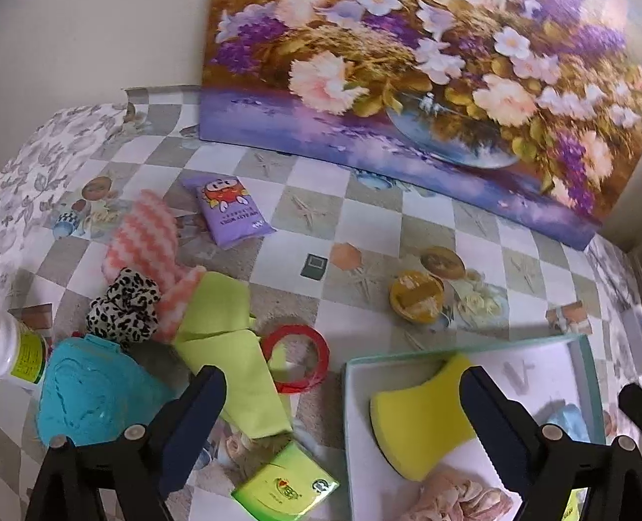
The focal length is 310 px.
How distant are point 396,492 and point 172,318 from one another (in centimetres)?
22.0

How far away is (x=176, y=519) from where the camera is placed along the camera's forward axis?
150 mm

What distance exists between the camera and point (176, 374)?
0.215 m

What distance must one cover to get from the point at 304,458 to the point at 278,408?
0.043m

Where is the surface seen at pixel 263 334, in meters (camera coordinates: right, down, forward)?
(-0.048, 0.060, 0.242)

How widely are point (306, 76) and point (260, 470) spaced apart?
1.208ft

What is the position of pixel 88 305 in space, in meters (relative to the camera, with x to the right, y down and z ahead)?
(-0.230, 0.038, 0.232)

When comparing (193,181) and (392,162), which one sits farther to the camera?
(392,162)

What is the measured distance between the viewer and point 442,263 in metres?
0.299

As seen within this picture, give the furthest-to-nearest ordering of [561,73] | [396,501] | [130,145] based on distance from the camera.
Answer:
[130,145] > [561,73] > [396,501]

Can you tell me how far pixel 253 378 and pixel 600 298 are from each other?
475 mm

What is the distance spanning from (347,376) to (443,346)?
0.104m

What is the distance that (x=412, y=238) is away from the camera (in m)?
0.311

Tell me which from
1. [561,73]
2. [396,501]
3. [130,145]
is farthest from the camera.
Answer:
[130,145]

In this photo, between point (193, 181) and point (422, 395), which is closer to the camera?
point (422, 395)

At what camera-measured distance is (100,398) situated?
0.122 metres

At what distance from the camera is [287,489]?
16.1 cm

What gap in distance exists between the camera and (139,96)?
0.366m

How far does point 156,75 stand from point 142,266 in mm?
363

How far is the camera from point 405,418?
190mm

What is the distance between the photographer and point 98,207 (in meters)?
0.292

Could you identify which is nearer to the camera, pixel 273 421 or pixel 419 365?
pixel 273 421

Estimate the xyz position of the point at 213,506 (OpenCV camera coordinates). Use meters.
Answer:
(-0.086, 0.183, 0.163)
